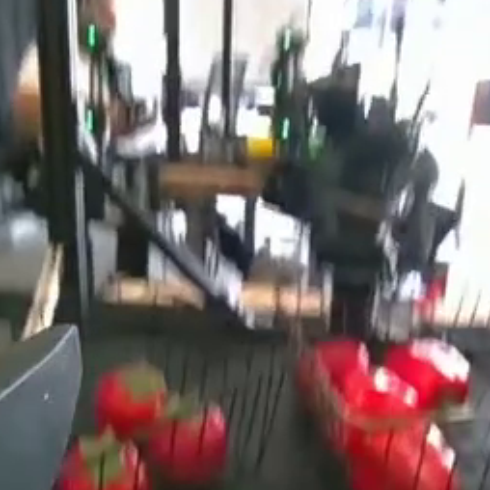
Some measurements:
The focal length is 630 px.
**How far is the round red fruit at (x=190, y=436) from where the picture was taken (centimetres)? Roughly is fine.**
50 cm

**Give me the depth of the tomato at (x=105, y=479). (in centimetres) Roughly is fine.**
44 cm

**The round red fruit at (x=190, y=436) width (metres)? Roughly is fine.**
0.06 m

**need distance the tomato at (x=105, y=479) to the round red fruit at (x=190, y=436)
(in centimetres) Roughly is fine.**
8 cm

